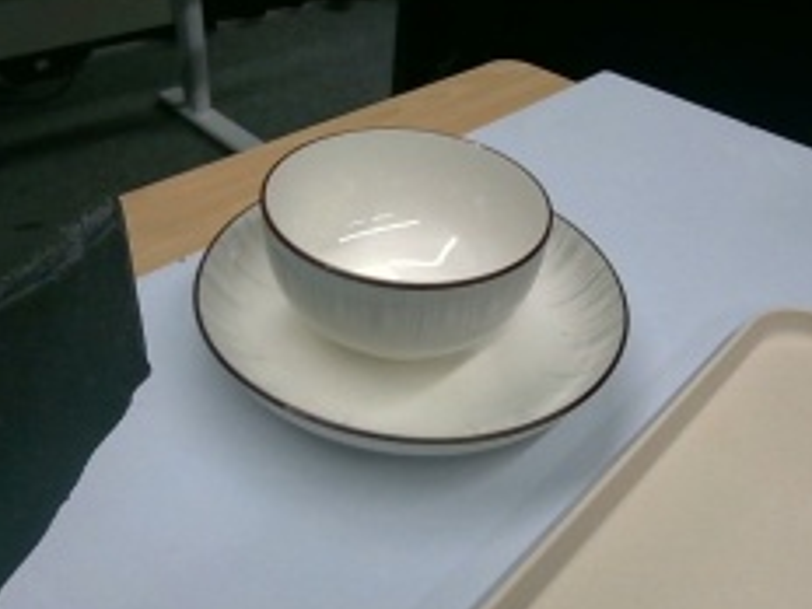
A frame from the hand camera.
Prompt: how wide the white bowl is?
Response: 4.2 inches

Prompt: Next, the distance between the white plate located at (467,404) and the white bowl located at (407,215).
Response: 3.9 inches

